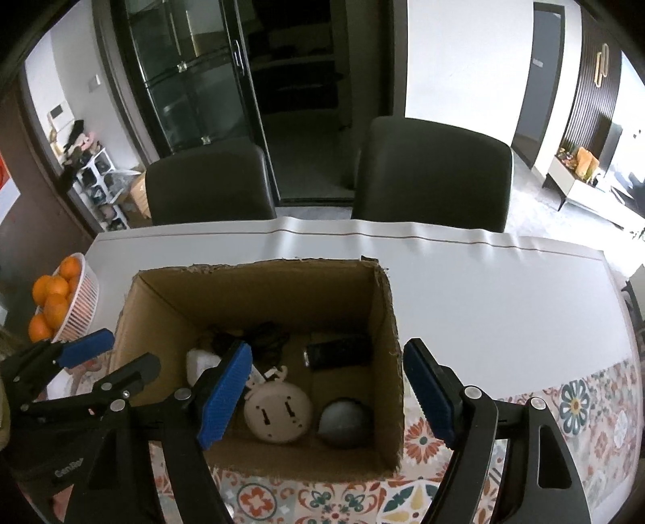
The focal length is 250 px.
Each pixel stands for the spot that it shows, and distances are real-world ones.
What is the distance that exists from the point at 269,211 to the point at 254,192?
4.7 centimetres

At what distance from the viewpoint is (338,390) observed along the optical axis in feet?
0.847

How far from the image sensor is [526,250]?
0.355m

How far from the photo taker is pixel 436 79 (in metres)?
0.727

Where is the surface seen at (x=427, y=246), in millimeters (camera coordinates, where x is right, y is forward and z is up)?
(163, 377, 51)

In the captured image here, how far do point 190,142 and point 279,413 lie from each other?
5.256 ft

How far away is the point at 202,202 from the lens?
47.7 cm

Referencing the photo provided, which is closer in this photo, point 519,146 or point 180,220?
point 180,220

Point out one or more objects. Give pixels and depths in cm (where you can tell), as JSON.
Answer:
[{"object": "patterned cloth", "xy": [585, 407]}, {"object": "white cube adapter", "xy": [198, 363], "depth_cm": 23.2}, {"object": "grey ball", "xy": [345, 421], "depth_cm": 21.7}, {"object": "open cardboard box", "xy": [258, 290], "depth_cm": 21.0}, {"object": "round beige disc", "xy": [278, 415], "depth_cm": 21.5}]

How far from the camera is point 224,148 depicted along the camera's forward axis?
421 mm

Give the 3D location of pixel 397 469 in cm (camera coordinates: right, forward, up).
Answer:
(3.9, 10.2, -10.4)

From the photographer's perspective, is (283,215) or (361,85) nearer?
(361,85)

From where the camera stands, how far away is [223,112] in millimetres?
1051

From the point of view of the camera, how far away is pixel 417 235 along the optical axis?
38.7 cm

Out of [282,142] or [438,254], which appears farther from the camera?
[282,142]

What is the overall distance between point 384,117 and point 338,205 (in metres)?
1.158

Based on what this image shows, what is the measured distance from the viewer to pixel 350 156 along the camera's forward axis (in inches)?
54.00

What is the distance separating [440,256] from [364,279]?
9.13 inches
